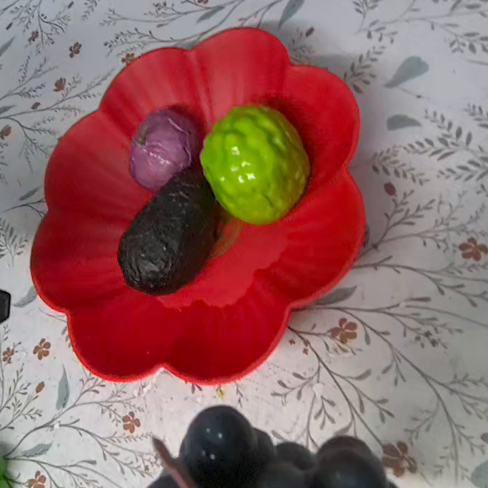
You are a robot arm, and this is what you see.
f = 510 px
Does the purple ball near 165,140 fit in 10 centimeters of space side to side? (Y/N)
Y.

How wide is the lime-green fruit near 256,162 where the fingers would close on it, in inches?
About 2.5 inches, judging by the image.

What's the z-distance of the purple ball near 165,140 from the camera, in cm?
37.4 centimeters, roughly.

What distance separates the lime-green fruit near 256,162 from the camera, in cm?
Roughly 31.9 centimeters.

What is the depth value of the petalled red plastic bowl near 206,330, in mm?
I'd estimate 356 millimeters.

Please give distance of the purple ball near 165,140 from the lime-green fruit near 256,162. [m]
Best guess: 0.084 meters.

